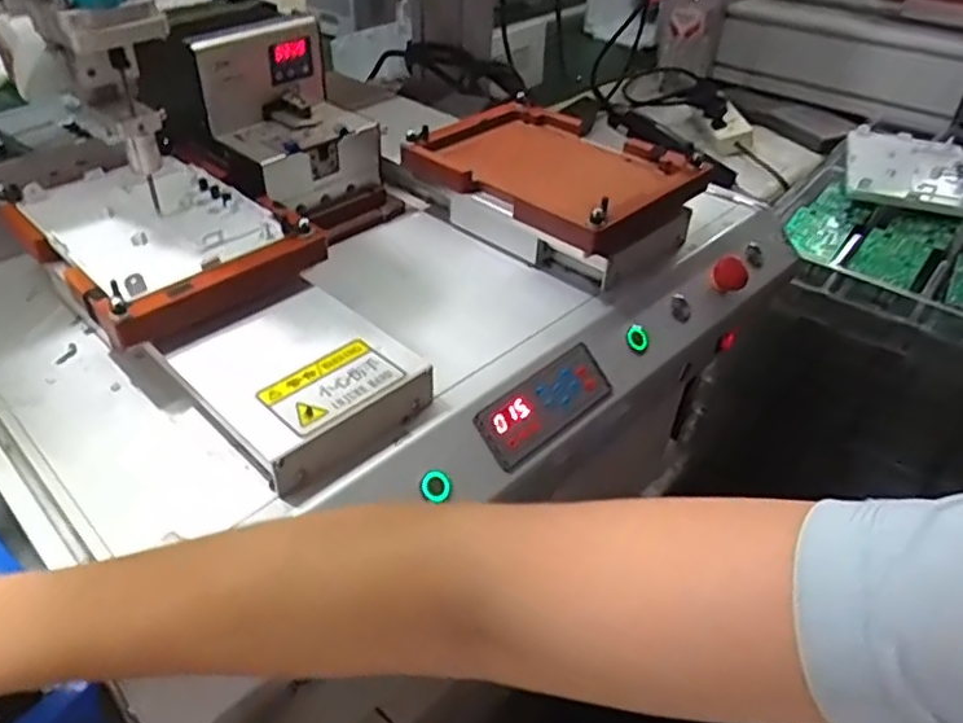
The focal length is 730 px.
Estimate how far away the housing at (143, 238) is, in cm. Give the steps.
Opposite edges: (18, 204), (283, 236)
Physical size ≈ 19.6 cm
Apparent size = √((283 − 18)² + (236 − 204)²) = 267 px
Depth = focal length × physical size ÷ apparent size = 730 × 19.6 ÷ 267 = 53.6 cm
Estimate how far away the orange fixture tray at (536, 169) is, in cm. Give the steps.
Opposite edges: (411, 134), (670, 221)
Physical size ≈ 24.2 cm
Apparent size = √((670 − 411)² + (221 − 134)²) = 273 px
Depth = focal length × physical size ÷ apparent size = 730 × 24.2 ÷ 273 = 64.7 cm
